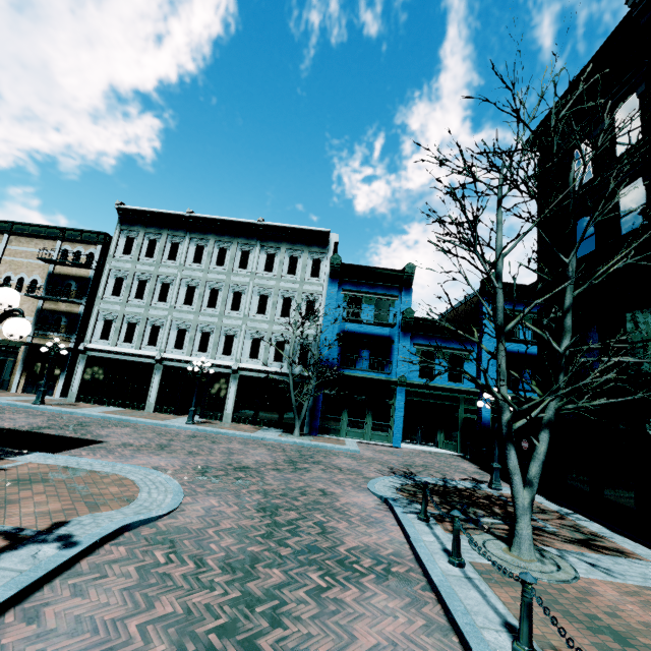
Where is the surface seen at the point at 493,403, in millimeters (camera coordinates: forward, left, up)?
(12398, -6412, -2964)

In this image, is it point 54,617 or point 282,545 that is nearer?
point 54,617

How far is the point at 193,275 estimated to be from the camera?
73.0 ft

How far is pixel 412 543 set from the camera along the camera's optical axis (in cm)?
641

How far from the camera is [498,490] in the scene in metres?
11.6

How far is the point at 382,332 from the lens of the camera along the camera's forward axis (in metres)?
21.1

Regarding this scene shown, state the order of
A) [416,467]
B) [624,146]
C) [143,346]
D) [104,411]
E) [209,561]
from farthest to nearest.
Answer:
1. [143,346]
2. [104,411]
3. [416,467]
4. [624,146]
5. [209,561]

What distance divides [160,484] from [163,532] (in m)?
2.60

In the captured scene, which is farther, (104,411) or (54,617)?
(104,411)

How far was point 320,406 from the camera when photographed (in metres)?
19.9

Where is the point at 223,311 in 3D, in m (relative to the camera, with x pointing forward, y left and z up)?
(21.67, 6.81, 0.91)

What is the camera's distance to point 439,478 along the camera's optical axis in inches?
514

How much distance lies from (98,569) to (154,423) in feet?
43.9

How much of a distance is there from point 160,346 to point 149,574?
18.7 metres

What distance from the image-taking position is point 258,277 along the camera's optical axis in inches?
872

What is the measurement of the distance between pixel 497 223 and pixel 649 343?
5572 mm

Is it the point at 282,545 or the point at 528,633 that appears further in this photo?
the point at 282,545

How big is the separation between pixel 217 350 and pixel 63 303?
1195cm

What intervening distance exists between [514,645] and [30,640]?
5296 millimetres

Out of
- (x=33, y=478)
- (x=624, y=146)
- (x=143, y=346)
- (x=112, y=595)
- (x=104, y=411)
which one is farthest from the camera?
(x=143, y=346)

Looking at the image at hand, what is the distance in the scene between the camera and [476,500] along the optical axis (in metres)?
10.0

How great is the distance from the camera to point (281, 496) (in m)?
8.52

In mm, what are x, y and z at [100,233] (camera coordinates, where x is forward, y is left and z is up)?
(23766, 16450, 6721)
